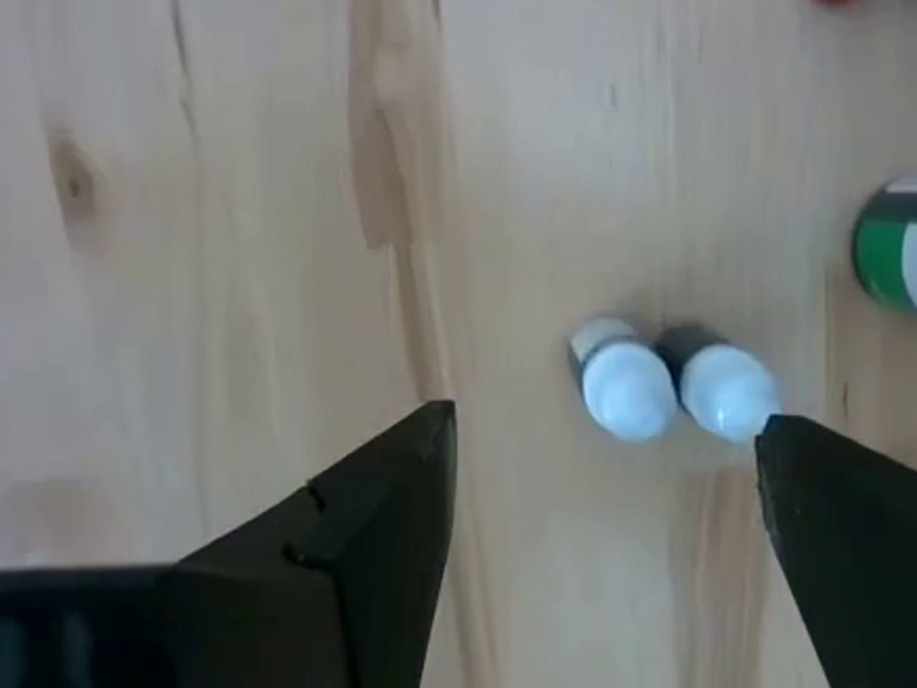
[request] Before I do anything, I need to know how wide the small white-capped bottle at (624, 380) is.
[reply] 1.7 centimeters
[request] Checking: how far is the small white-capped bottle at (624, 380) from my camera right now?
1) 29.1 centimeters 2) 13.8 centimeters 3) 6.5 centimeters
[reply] 2
